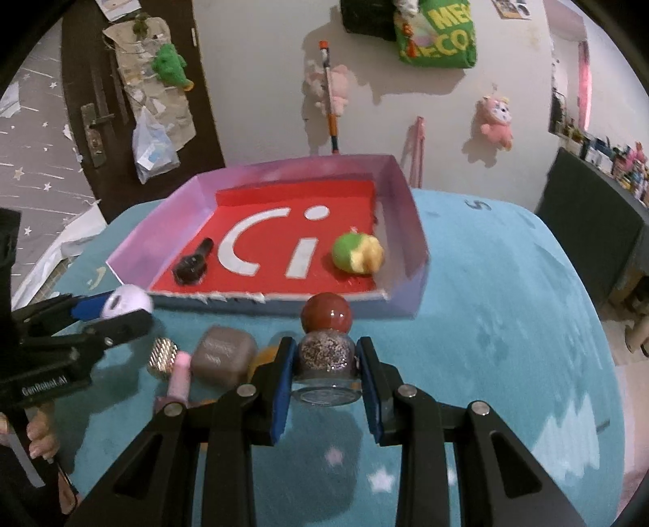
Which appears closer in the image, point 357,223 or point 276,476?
point 276,476

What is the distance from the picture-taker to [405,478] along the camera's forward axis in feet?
0.148

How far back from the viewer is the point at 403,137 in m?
0.970

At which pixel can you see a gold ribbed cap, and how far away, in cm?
(162, 357), 16.9 cm

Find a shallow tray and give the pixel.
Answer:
(410, 211)

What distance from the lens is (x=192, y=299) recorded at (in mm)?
192

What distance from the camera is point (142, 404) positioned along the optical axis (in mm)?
155

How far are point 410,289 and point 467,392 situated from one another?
3.45 inches

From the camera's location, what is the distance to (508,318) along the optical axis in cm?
17.9

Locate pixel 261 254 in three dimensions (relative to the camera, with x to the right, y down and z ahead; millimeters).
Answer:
(-72, -31, 277)

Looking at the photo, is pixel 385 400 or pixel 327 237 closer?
pixel 385 400

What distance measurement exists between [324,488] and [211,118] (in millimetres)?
1509

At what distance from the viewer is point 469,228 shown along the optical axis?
277 mm

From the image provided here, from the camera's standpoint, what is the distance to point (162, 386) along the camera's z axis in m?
0.169

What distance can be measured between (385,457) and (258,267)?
217 mm

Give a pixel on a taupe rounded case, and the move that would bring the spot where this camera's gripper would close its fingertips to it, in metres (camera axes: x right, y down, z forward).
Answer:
(223, 361), offset (-0.076, 0.022, 0.037)

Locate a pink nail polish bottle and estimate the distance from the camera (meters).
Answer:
(179, 375), 0.162 meters

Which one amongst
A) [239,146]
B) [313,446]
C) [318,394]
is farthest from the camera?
[239,146]

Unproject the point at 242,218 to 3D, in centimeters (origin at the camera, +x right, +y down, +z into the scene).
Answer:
(-12.1, -9.2, 34.4)

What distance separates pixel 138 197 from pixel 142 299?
0.936 metres

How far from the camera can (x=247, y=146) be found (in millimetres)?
1172

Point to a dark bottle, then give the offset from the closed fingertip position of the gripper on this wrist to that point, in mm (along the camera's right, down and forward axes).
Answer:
(193, 266), offset (-144, -53, 113)
